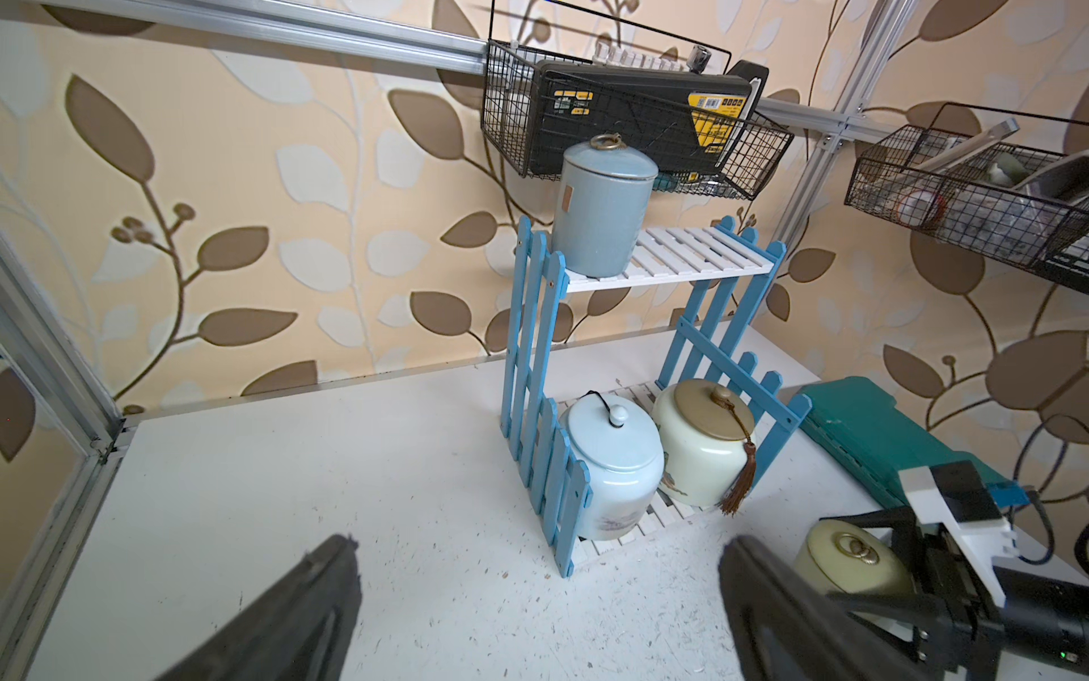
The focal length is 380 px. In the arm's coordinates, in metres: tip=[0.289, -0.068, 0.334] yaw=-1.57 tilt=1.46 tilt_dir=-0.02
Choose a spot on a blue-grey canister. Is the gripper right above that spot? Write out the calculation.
Blue-grey canister: pixel (607, 180)
Spot straight below the gripper: below the image
Gap right in the image ≈ 0.046 m
Gap up in the image ≈ 0.253 m
Image right, in the arm's axes = (cos(yaw), sin(yaw)) = (cos(-1.57), sin(-1.57)) = (0.001, -1.000)
Image up, in the arm's axes = (-sin(yaw), cos(yaw)) = (1.000, 0.001)
Move = gap right * image right + gap up * image up = 0.046 * (0.001, -1.000) + 0.253 * (1.000, 0.001) = (0.253, -0.046) m
Goal = tip + move = (0.289, -0.068) + (0.253, -0.046) = (0.542, -0.114) m
Length of the move = sqrt(0.253^2 + (-0.046)^2) = 0.257 m
Lined up (within 0.02 m)? 0.257 >= 0.02, so no
